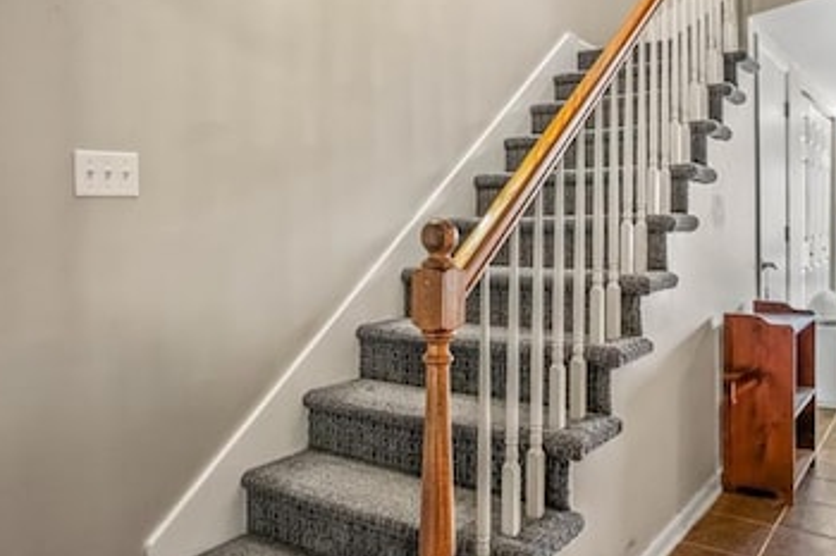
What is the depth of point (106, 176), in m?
1.79
